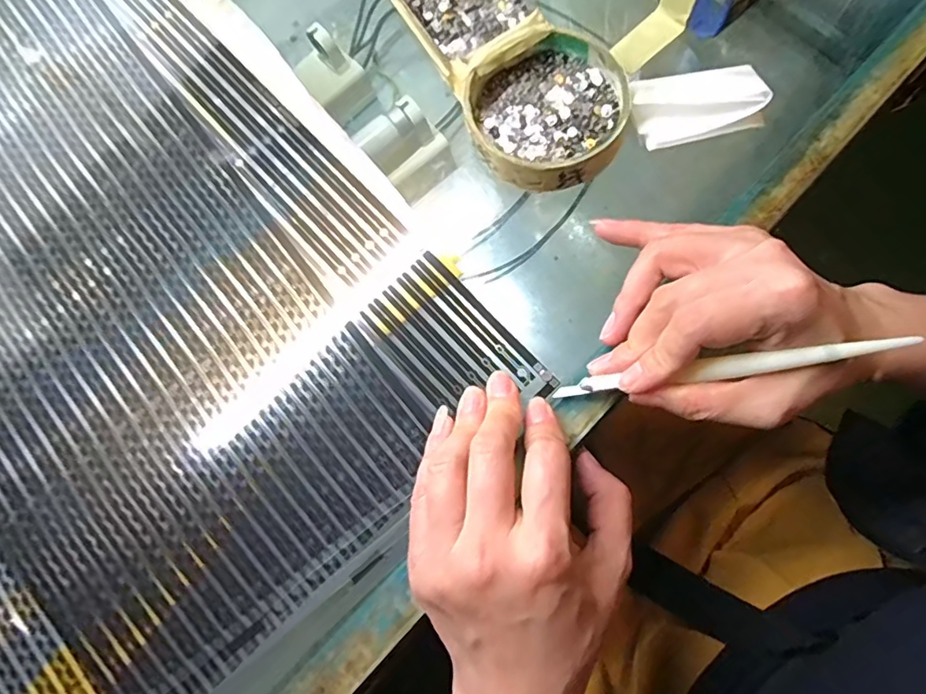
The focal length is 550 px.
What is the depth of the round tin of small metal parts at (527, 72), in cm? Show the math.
Opposite edges: (459, 99), (631, 99)
Real size across the line of sight ≈ 8.8 cm
Size in pixels = 631 - 459 = 172 px
Distance = focal length · real size / size in pixels = 550 · 8.8 / 172 = 28.1 cm
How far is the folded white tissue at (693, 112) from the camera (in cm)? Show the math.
Opposite edges: (632, 117), (773, 95)
Real size across the line of sight ≈ 7.4 cm
Size in pixels = √((773 - 632)² + (117 - 95)²) = 143 px
Distance = focal length · real size / size in pixels = 550 · 7.4 / 143 = 28.5 cm
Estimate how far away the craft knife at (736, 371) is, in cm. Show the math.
Opposite edges: (558, 388), (919, 343)
Real size across the line of sight ≈ 15.8 cm
Size in pixels = √((919 - 558)² + (388 - 343)²) = 364 px
Distance = focal length · real size / size in pixels = 550 · 15.8 / 364 = 23.9 cm
